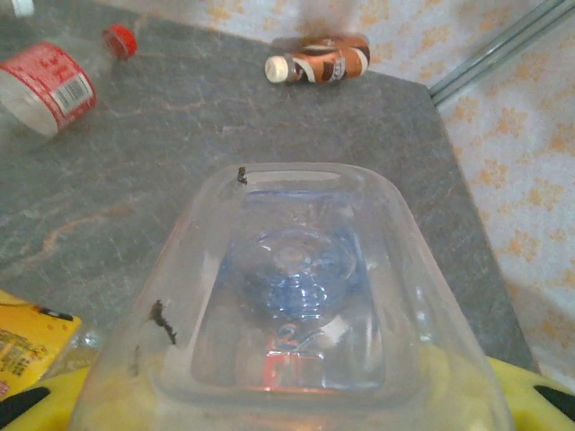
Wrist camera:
Along the viewing direction, how far away is the spot at (115, 72), in m? A rough figure will do.
=> 0.37 metres.
Tell me the distance from the camera to the spot at (92, 142). In m, please. A rough figure will do.
=> 0.34 metres.
how far apart the spot at (561, 230) and the spot at (244, 206)
In m, please. A rough figure will do.
=> 0.64 metres.
Q: distance between the spot at (338, 92) and the spot at (92, 142), in m? A rough figure will do.
=> 0.37 metres.
Is it the spot at (244, 206) or the spot at (338, 92) that's farther from the camera?
=> The spot at (338, 92).
Which one is closer up, the spot at (190, 175) or the spot at (537, 115)?
=> The spot at (190, 175).
How far away does the spot at (561, 230) sit from the point where this was shot, in m? A rough figure will do.
=> 0.57 metres.
